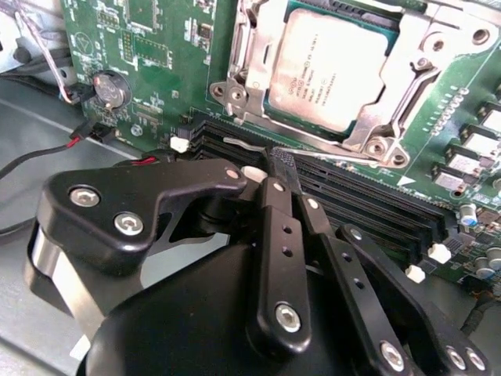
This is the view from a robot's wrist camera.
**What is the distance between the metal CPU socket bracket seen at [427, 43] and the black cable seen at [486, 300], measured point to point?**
13.4 cm

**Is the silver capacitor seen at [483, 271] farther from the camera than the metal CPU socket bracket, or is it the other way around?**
The silver capacitor

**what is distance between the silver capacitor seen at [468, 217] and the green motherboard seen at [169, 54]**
16.4 cm

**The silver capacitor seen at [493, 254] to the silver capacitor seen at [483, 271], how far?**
1.1 cm

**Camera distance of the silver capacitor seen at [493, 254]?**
15.2 cm

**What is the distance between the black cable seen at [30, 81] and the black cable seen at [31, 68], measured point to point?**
2.0 cm

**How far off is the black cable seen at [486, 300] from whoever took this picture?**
15.8 cm

